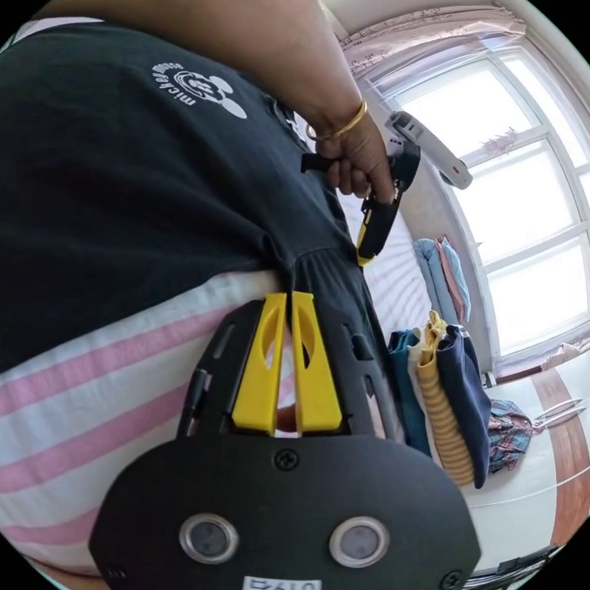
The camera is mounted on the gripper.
The depth of pixel (395, 329) is 40 cm.
The image puts pixel (101, 348) at a depth of 7 cm.
The camera is separated from pixel (234, 299) by 14 cm.
In this image, the depth of pixel (442, 189) is roughly 119 cm.
Measured in 3D, the distance from pixel (234, 299) to pixel (428, 232) is 161 cm.
